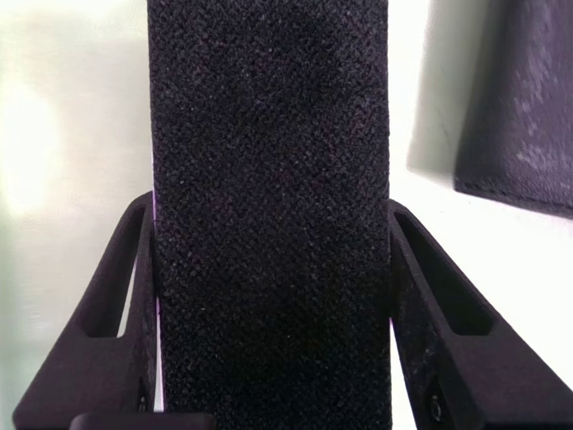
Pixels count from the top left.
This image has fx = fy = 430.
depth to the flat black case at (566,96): 16 cm
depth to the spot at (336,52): 10 cm
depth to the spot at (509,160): 16 cm
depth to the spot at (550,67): 16 cm
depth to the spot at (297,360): 11 cm
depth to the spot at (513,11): 16 cm
